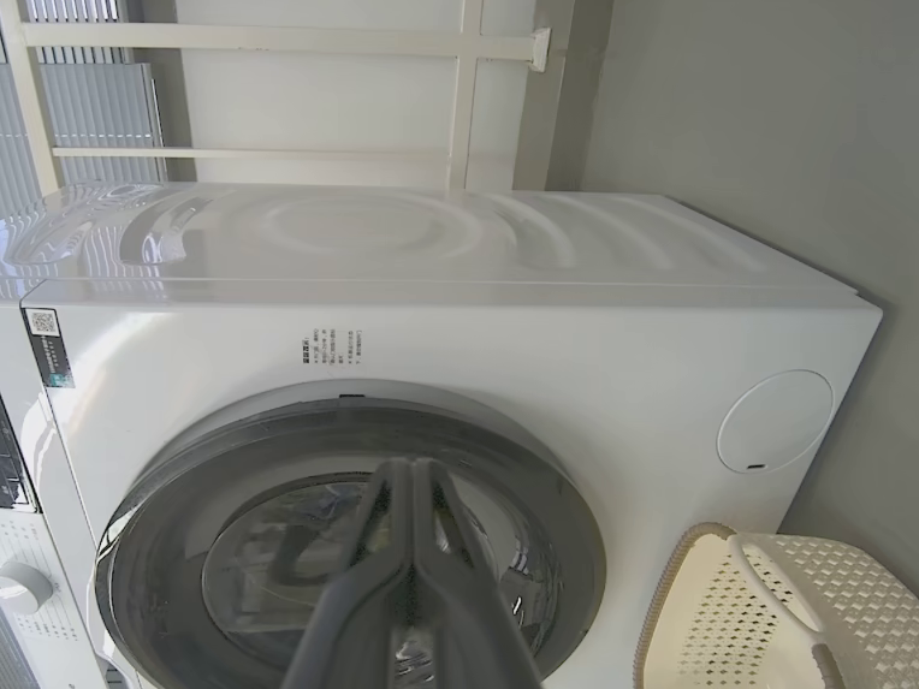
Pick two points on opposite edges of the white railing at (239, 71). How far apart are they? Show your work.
True span ~ 82.8 cm
Opposite edges: (12, 71), (475, 71)
Span in pixels = 475 - 12 = 463 px
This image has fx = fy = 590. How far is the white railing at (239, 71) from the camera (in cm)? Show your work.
Distance = focal length * true span / span in pixels = 590 * 82.8 / 463 = 105.5 cm
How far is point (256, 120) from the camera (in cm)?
119.5
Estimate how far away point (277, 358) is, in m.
0.456
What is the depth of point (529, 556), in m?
0.560
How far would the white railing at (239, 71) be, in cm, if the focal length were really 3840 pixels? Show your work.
Distance = focal length * true span / span in pixels = 3840 * 82.8 / 463 = 686.7 cm
